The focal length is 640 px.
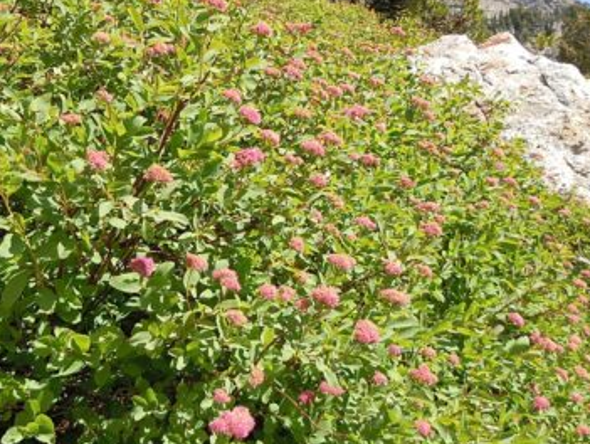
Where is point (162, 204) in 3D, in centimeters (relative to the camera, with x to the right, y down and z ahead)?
(-43, -6, 205)

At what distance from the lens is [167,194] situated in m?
1.90

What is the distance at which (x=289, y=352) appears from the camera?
1.90m

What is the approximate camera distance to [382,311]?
7.55 ft

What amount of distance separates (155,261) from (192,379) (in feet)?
1.36

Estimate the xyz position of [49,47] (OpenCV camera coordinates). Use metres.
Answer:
(-1.01, -0.72, 2.53)

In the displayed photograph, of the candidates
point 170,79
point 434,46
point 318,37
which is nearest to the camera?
point 170,79

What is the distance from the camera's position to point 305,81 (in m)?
3.50

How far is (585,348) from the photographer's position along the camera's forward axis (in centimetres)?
388

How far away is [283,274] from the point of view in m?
2.45

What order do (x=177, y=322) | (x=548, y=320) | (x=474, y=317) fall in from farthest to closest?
1. (x=548, y=320)
2. (x=474, y=317)
3. (x=177, y=322)

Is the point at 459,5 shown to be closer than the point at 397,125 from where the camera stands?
No

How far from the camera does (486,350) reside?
282cm

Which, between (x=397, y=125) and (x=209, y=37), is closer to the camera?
(x=209, y=37)

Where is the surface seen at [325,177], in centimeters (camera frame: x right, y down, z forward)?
(11, -17, 250)

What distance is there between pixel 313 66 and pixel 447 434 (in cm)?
234

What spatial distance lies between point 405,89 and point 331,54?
26.0 inches

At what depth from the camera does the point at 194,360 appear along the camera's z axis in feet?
6.55

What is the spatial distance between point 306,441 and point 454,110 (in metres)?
4.25

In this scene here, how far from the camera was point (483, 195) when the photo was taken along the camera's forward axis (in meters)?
4.00

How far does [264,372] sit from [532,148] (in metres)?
7.00

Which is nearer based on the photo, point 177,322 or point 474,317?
point 177,322

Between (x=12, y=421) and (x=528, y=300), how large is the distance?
8.52ft
